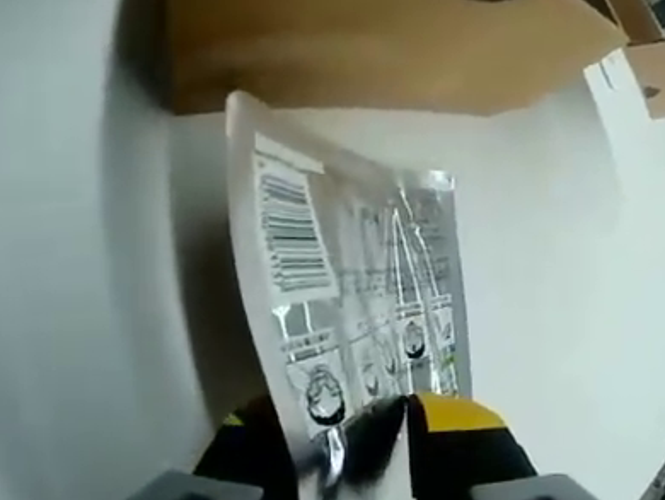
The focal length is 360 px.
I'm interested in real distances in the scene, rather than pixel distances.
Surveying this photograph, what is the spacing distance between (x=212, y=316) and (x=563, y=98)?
0.266 m

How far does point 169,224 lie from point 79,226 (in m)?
0.037

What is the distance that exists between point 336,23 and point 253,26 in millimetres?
23

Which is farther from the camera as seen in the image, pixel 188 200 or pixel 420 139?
pixel 420 139

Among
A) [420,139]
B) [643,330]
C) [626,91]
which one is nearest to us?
[420,139]

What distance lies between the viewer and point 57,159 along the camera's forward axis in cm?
10.9

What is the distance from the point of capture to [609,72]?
0.826ft

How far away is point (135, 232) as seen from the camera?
0.118 meters

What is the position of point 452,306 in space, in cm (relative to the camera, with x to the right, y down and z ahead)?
(5.1, 2.5, 14.7)

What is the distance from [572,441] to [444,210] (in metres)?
0.186

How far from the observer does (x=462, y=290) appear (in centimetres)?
15.4

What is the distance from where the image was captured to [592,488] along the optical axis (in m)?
0.185

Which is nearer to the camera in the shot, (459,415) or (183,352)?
(459,415)

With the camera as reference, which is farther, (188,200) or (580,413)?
(580,413)

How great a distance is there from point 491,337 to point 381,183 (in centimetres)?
9.3

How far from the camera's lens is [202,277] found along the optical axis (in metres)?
0.124

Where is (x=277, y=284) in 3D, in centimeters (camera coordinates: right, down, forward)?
(-1.3, 0.8, 8.1)

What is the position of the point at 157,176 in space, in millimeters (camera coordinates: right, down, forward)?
(-66, -27, 122)

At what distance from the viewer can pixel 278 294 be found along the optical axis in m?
0.081

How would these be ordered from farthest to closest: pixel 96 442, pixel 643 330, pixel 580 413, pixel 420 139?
1. pixel 643 330
2. pixel 580 413
3. pixel 420 139
4. pixel 96 442

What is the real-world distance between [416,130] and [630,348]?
0.247 meters

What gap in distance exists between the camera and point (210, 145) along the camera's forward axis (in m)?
0.129

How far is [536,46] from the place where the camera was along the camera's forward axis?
0.097 metres
